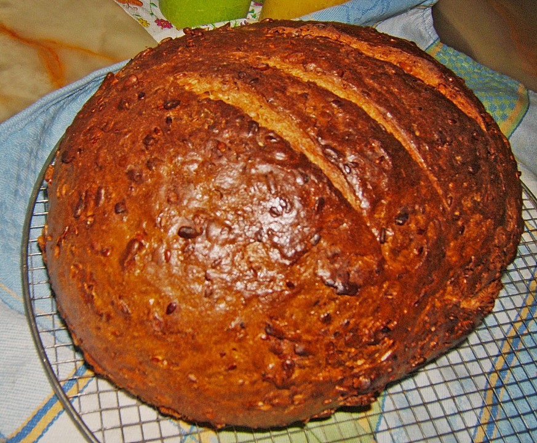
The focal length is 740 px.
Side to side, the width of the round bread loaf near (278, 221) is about 260 mm.
